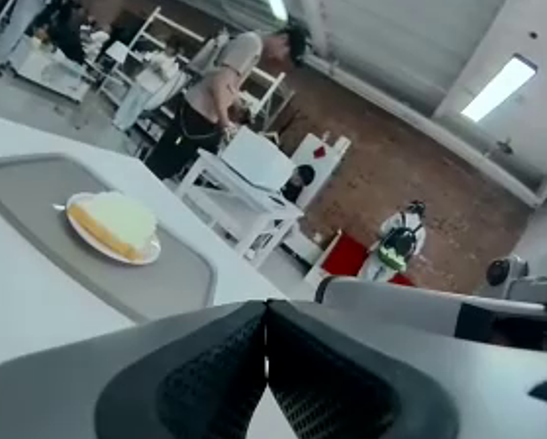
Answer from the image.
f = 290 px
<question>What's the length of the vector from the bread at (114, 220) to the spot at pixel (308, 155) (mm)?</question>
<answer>3342 millimetres.</answer>
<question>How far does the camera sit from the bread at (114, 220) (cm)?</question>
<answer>38.8 centimetres.</answer>
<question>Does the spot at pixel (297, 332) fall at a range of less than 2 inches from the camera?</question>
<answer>No.</answer>
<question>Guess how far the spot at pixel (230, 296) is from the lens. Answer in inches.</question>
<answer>20.5 inches.</answer>
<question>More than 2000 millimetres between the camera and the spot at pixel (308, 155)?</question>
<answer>Yes.</answer>
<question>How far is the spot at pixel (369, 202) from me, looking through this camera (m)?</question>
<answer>3.974 metres.</answer>
